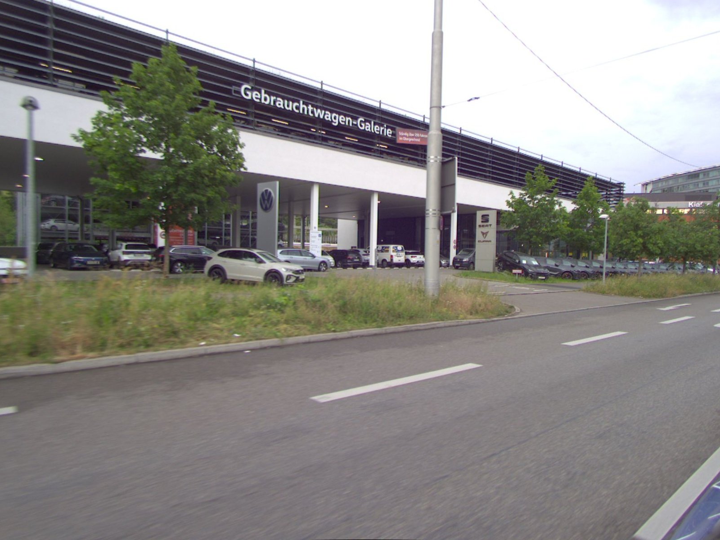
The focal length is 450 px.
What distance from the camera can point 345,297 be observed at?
1045 centimetres

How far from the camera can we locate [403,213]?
58.5 meters

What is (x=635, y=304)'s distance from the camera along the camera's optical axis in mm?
18838

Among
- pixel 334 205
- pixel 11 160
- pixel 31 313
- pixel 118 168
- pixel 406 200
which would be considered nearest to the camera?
pixel 31 313

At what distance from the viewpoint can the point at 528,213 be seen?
36235 millimetres

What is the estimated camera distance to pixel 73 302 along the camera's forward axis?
28.1ft

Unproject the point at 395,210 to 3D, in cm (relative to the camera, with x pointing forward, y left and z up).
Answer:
(5446, -441, 697)

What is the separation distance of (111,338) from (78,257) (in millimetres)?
19771

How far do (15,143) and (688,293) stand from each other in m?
37.1

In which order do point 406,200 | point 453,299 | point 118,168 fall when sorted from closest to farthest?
point 453,299 < point 118,168 < point 406,200

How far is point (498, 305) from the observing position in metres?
14.0

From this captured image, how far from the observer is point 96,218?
17010 mm

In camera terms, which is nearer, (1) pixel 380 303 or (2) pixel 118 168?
(1) pixel 380 303

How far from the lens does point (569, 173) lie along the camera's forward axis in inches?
2366

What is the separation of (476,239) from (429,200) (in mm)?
21913

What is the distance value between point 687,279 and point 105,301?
103 feet

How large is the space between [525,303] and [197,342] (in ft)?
41.4

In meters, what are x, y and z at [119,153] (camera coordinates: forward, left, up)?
(15.67, 8.37, 3.92)

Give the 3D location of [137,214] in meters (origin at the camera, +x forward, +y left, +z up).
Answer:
(16.70, 8.22, 1.99)

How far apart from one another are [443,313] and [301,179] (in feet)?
70.0

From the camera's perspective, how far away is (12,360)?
245 inches

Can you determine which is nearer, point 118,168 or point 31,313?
point 31,313

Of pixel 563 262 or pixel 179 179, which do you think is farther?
pixel 563 262
